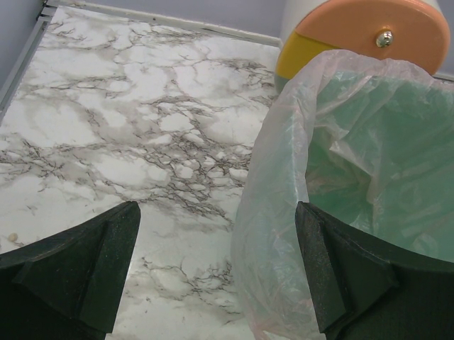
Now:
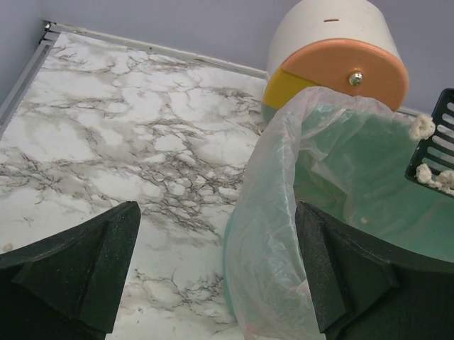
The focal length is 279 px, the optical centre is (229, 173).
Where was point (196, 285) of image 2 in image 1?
[206, 274]
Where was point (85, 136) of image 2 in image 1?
[87, 118]
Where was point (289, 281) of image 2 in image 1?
[297, 292]
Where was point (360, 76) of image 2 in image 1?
[389, 35]
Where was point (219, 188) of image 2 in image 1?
[230, 170]
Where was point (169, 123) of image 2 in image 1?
[175, 101]
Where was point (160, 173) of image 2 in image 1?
[166, 155]
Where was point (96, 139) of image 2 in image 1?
[98, 121]
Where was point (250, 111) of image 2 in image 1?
[263, 84]
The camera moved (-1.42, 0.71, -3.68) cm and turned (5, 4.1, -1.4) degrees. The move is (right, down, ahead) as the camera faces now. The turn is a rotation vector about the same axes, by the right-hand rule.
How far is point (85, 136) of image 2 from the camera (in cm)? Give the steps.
Same point in image 1: (87, 118)
Lens distortion: small
Corrected for the turn = (87, 118) rotated by (-5, -4.1, 1.4) degrees = (64, 137)
Disparity in x = 64 - 85 = -21 px
Pixels from centre = 64 - 229 = -165 px
Depth = (focal length * move right - pixels from centre * move ahead) / disparity = (279 * (-1.42) - (-165) * (-3.68)) / (-21) = (-396.18 - 607.2) / (-21) = -1003.38 / (-21) = 47.8 cm
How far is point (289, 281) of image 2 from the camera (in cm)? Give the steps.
Same point in image 1: (297, 292)
Lens distortion: small
Corrected for the turn = (297, 292) rotated by (-5, -4.1, 1.4) degrees = (275, 321)
Disparity in y = 321 - 281 = 40 px
Pixels from centre = 321 - 173 = 148 px
Depth = (focal length * move down - pixels from centre * move ahead) / disparity = (279 * 0.71 - 148 * (-3.68)) / 40 = (198.09 - (-544.64)) / 40 = 742.73 / 40 = 18.6 cm
